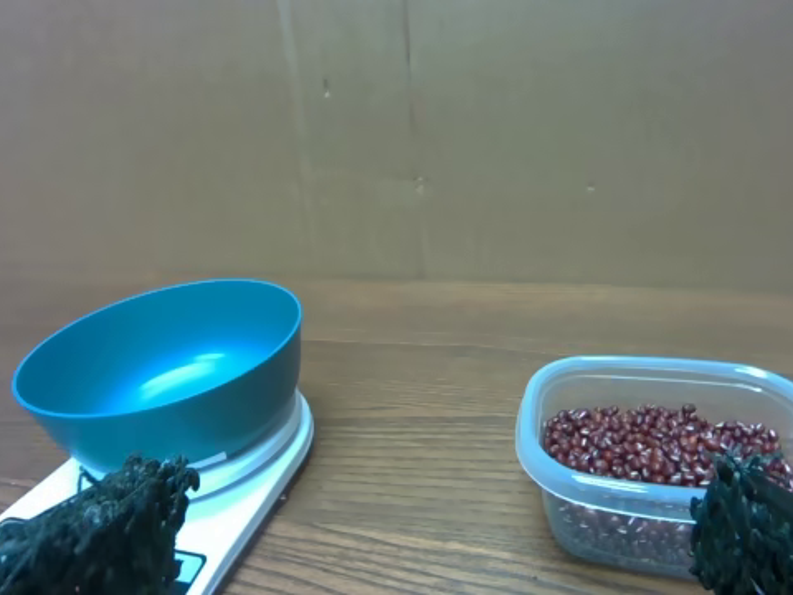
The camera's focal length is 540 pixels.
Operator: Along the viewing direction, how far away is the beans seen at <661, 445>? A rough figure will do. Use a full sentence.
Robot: The distance from the camera to the beans seen at <661, 445> comes out to 298 mm.
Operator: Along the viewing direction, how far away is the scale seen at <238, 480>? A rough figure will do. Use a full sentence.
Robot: The distance from the camera to the scale seen at <238, 480> comes out to 324 mm.
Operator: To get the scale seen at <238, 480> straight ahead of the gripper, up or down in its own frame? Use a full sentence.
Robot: To aim directly at the scale seen at <238, 480>, the end effector must shift, in its own frame, down.
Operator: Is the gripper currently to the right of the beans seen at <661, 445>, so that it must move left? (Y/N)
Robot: N.
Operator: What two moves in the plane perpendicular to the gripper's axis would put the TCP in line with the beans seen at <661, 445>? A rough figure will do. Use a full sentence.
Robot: To center the beans seen at <661, 445> on the tool axis, the gripper moves 118 mm to the right and 129 mm down.
